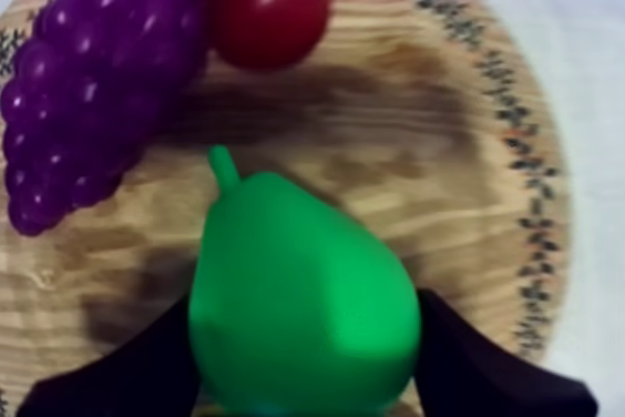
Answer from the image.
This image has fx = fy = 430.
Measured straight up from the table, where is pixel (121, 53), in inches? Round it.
2 inches
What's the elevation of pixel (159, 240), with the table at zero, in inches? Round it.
0 inches
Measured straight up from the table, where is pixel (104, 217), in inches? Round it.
0 inches
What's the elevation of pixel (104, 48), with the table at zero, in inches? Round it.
2 inches
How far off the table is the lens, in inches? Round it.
7 inches
